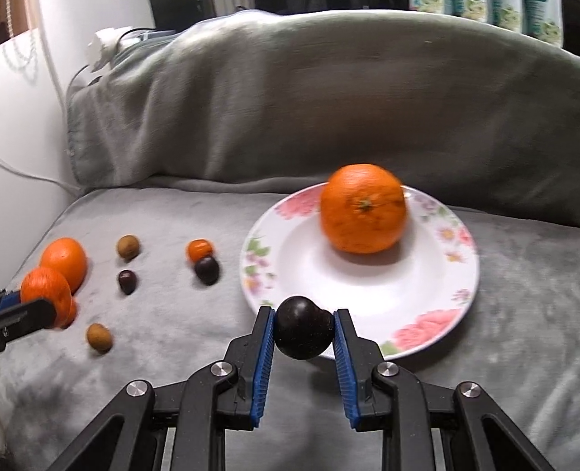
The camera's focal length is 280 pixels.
Find the depth of the floral plate near x=280, y=272. (Unit: centimetres)
It may not be in the frame, in which case answer 'not visible'. About 21.4cm
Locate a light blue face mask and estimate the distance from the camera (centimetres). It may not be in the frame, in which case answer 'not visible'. not visible
